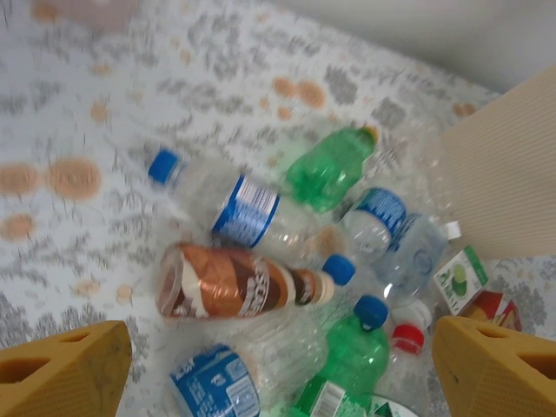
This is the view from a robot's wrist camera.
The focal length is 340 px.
Input: Along the gripper's pointing direction, would the green bottle at (321, 177) lie beyond a 10 centimetres advance? Answer yes or no.
Output: Yes.
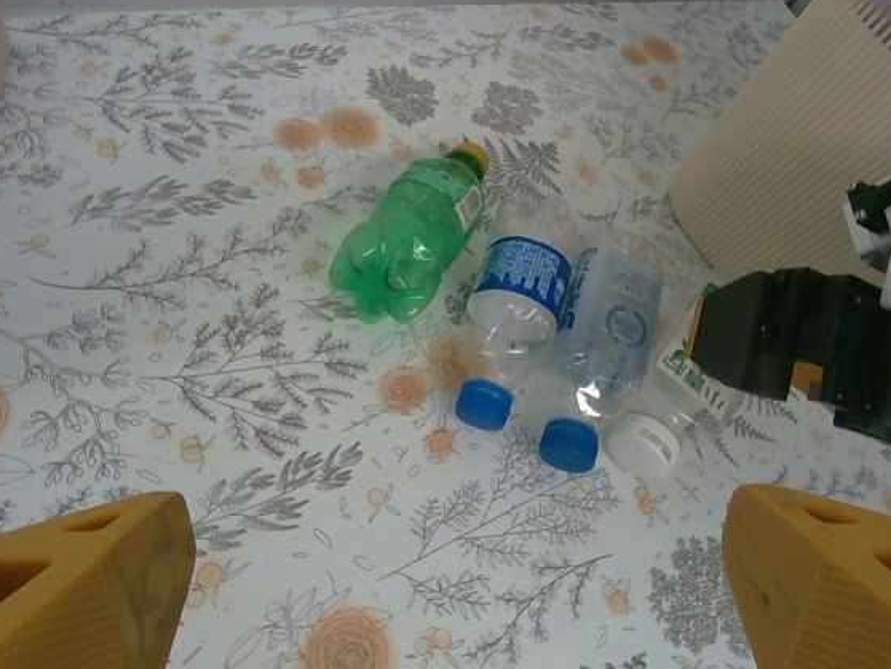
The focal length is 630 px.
Input: Along the gripper's pointing direction, would the green bottle lie beyond a 10 centimetres advance? Answer yes or no.
Output: Yes.
